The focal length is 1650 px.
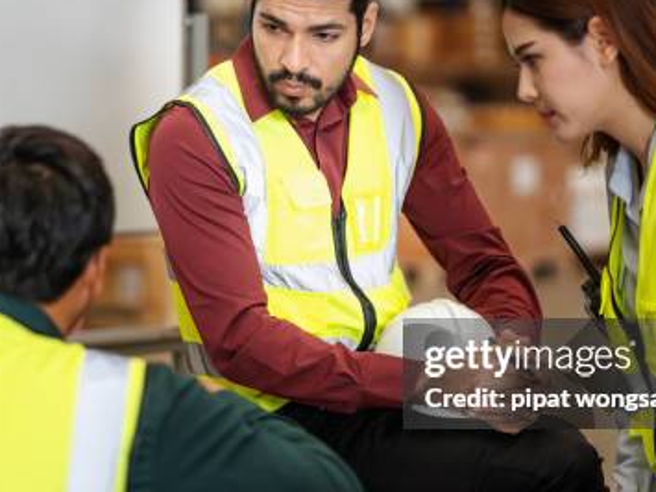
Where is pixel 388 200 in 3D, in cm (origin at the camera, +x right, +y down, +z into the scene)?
(12, -9, 330)

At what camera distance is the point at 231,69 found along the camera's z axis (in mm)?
3217

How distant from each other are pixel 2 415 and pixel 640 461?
1.32 meters

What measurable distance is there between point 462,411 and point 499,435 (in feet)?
0.36

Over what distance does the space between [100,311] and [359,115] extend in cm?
186

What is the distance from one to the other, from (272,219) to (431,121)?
517 millimetres

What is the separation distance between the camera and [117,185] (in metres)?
4.07

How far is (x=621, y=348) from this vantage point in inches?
113

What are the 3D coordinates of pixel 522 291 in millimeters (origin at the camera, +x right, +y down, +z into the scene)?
(408, 95, 3478)

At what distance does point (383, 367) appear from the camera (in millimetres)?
3058

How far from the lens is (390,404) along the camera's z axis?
310cm

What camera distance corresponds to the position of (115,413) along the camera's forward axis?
1.91 meters

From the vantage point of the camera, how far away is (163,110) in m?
3.11

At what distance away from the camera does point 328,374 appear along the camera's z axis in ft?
9.83

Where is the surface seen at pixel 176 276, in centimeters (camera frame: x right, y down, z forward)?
(-29, 6, 311)

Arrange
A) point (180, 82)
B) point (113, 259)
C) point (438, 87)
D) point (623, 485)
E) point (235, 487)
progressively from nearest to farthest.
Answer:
point (235, 487) < point (623, 485) < point (180, 82) < point (113, 259) < point (438, 87)

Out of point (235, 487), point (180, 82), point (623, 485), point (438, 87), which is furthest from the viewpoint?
point (438, 87)

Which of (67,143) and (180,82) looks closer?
(67,143)

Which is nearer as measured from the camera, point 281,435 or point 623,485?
point 281,435

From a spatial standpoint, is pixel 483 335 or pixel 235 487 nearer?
pixel 235 487

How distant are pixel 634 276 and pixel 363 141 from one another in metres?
0.72

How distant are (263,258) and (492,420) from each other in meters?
0.54

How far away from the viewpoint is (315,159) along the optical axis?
3219 mm
